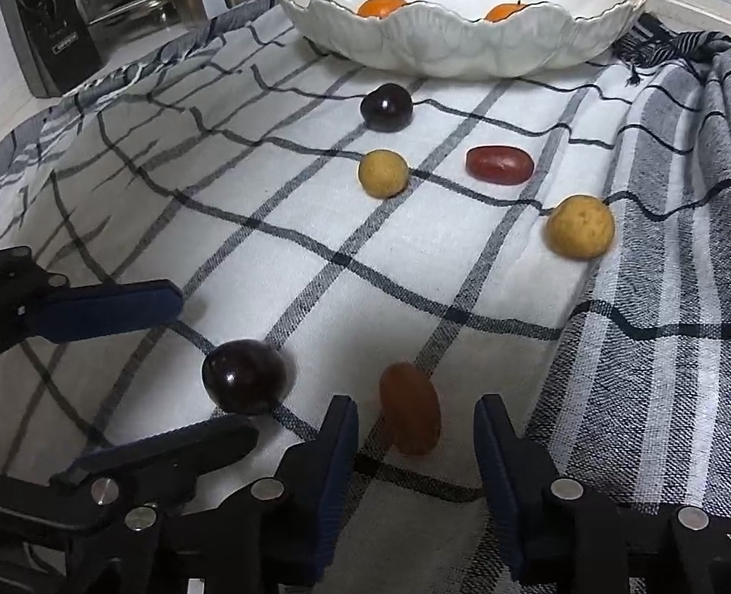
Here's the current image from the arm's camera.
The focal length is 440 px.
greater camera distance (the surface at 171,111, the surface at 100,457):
The surface at 171,111
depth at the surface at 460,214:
186 mm
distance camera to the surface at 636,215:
152 mm
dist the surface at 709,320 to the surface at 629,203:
63 mm
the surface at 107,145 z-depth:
300 mm
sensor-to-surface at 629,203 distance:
154 mm
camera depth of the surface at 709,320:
114 mm
